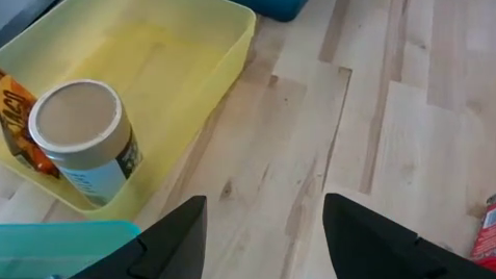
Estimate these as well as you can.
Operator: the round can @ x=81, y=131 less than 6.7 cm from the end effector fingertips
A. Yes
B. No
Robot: B
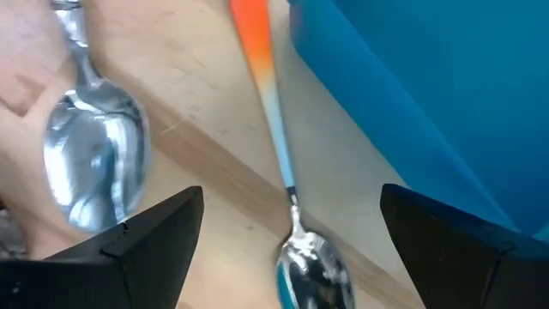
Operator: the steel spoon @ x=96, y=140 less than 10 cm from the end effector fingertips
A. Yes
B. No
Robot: A
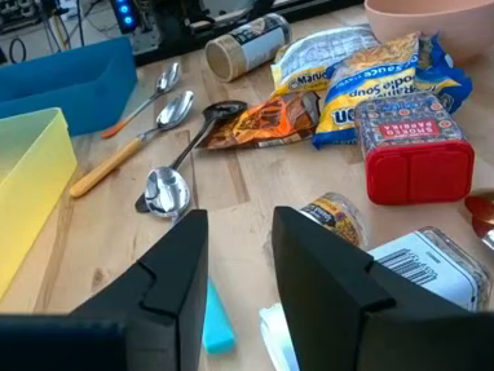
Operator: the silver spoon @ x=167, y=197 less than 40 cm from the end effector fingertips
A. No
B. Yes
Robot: B
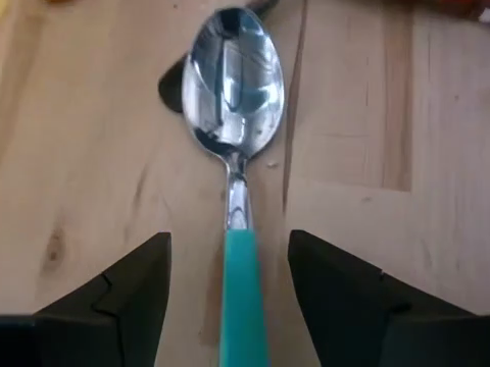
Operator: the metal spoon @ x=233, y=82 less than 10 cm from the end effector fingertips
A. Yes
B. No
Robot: A
